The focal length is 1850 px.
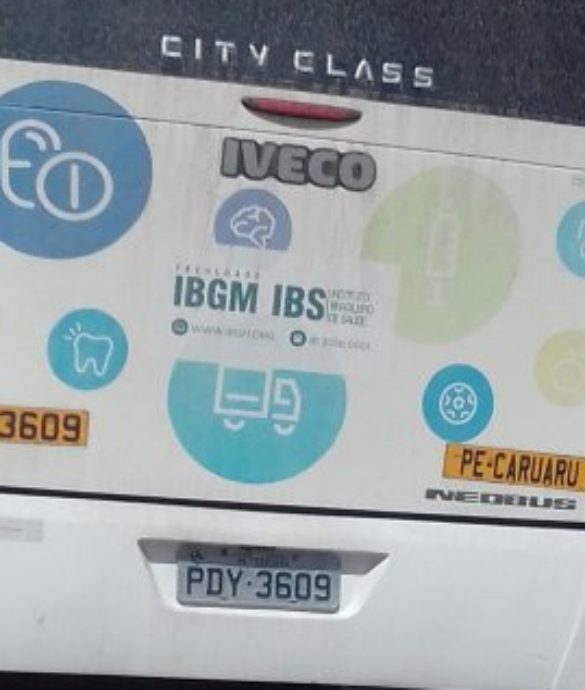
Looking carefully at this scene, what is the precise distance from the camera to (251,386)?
178 inches

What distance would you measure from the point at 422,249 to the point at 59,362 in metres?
0.96

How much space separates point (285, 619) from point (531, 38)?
5.28ft

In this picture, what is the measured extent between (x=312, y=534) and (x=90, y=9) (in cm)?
138

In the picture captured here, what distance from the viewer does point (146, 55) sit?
14.5 feet

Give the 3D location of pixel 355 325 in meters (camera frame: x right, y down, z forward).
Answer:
(0.16, -0.05, 4.60)

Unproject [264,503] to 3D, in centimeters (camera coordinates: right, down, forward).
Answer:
(-7, 39, 454)

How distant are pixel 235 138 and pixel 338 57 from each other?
0.34 metres

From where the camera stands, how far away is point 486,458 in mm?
4719

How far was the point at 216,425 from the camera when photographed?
4.50m

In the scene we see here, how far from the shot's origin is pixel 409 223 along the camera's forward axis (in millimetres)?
4629

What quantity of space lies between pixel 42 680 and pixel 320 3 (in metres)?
3.03

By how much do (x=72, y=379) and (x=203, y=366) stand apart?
322 mm

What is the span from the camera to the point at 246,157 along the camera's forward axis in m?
4.50

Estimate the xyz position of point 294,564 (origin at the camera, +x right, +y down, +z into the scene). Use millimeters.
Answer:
(5, 536, 4571)

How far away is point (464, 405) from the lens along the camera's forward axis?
4.71m

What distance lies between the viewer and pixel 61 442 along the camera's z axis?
4.39 m

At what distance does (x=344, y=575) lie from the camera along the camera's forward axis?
15.1 feet
